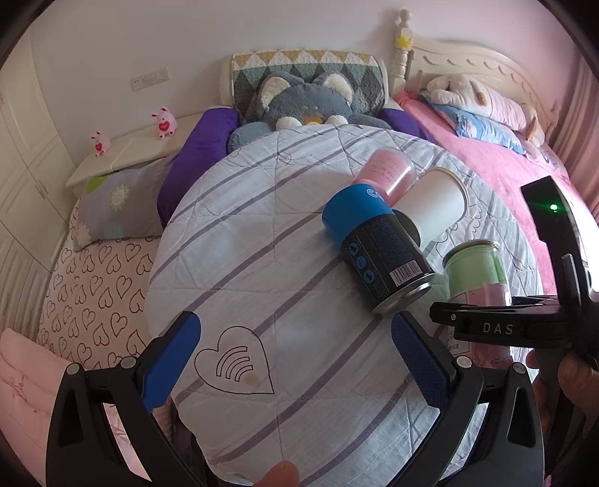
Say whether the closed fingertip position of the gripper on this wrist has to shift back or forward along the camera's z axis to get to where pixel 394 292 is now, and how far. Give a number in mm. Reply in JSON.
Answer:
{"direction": "forward", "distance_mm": 25}

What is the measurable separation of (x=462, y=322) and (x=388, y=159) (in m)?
0.200

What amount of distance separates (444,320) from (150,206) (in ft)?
3.030

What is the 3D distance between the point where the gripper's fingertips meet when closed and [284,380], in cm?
8.1

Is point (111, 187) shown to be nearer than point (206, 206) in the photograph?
No

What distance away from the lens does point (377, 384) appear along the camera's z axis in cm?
15.8

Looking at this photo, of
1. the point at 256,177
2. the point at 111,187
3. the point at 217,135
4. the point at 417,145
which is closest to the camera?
the point at 256,177

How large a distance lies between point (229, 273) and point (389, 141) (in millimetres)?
361

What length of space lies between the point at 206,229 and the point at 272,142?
199mm

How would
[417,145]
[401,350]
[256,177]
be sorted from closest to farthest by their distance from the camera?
[401,350]
[256,177]
[417,145]

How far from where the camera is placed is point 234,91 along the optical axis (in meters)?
0.801

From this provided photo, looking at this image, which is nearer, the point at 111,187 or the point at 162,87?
the point at 111,187

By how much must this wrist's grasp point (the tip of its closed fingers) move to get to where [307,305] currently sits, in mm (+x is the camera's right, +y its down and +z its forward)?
(12, 18, 72)

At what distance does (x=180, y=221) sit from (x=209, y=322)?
0.144 m

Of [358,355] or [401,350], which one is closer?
[401,350]

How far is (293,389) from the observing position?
0.523ft

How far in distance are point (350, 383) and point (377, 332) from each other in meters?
0.052

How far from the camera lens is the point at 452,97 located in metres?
0.726

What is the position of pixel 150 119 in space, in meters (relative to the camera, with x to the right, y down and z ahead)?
(-0.845, -0.747, 1.008)

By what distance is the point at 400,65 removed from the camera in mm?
807

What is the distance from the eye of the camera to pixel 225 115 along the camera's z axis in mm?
790

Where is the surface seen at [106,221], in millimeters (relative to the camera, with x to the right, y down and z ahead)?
(-821, -110, 753)

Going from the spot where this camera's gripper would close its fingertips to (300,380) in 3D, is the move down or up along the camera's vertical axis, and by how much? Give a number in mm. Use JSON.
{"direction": "down", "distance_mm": 73}

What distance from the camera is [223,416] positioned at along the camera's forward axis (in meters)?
0.145

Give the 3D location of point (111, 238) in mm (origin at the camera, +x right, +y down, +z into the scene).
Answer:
(-817, -36, 793)

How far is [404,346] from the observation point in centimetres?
9.1

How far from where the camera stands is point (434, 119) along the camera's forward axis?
0.797 m
